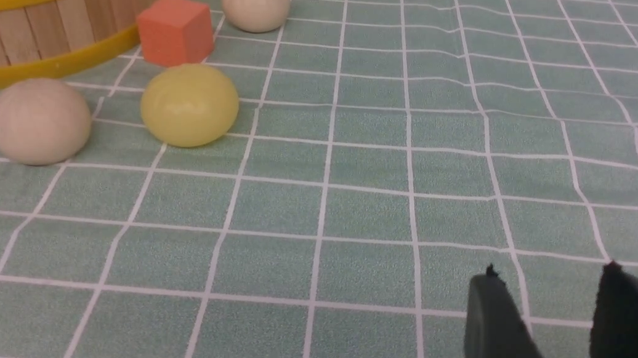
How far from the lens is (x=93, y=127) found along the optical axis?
0.337 meters

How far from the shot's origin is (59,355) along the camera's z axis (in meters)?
0.231

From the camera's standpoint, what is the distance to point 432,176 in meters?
0.316

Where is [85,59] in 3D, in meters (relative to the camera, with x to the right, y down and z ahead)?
(-0.157, -0.081, 0.377)

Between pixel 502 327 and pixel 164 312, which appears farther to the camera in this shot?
pixel 164 312

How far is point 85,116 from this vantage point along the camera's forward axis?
31.1 cm

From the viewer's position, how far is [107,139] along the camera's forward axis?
12.98 inches

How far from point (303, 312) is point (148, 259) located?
8.0 centimetres

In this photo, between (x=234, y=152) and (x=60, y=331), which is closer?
(x=60, y=331)

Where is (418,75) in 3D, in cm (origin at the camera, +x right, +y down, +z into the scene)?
(7.0, -7.2, 39.0)

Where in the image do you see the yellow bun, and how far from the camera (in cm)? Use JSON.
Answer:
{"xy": [189, 104], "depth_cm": 30.2}

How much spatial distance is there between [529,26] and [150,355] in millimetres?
375

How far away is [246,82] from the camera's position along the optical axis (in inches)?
14.90

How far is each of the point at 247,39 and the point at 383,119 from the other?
13.3cm

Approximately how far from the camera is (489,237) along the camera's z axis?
28.5 centimetres

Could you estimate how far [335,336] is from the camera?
0.242 meters

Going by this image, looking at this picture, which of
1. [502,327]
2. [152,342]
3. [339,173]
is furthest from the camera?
[339,173]

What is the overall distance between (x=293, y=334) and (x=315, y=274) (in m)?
0.033
